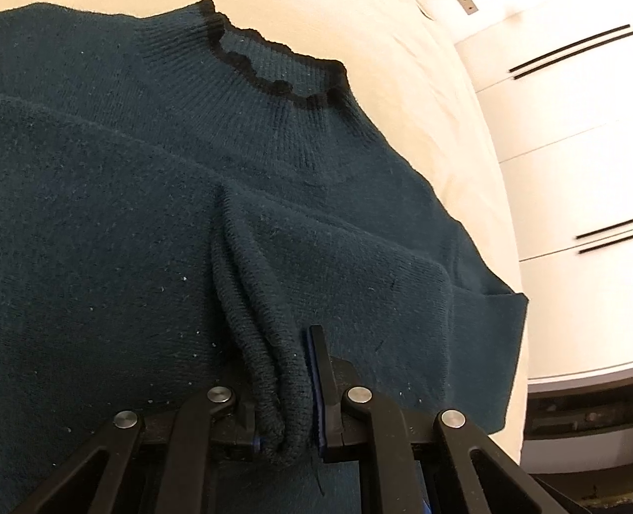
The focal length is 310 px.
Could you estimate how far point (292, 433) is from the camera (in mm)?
82

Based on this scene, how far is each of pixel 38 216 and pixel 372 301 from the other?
15.4 cm

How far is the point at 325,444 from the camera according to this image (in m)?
0.067

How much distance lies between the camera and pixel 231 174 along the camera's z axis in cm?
13.5

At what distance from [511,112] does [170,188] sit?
5.940 feet

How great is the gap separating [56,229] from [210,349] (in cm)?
7.7

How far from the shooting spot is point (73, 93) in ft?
0.284

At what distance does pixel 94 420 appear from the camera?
7.6 centimetres

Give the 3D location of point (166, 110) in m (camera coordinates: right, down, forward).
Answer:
(-0.068, -0.069, 0.119)

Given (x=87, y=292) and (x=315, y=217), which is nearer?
(x=87, y=292)

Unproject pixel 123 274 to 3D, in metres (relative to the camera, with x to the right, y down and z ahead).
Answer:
(-0.070, 0.006, 0.096)

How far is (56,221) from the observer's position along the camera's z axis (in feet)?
0.260

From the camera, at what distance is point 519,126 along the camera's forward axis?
1.262m

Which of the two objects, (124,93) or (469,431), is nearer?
(469,431)

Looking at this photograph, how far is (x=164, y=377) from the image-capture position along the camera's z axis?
99 mm

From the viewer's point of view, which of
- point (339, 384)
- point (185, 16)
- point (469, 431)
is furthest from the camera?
point (185, 16)

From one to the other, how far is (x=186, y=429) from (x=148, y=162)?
10.1 cm

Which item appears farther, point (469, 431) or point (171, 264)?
point (171, 264)

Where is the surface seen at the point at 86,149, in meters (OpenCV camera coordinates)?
(-0.088, -0.042, 0.088)

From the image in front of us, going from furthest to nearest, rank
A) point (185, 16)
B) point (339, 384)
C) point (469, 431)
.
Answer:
point (185, 16)
point (339, 384)
point (469, 431)

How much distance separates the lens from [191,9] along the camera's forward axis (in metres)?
0.127

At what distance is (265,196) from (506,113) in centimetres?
177.6
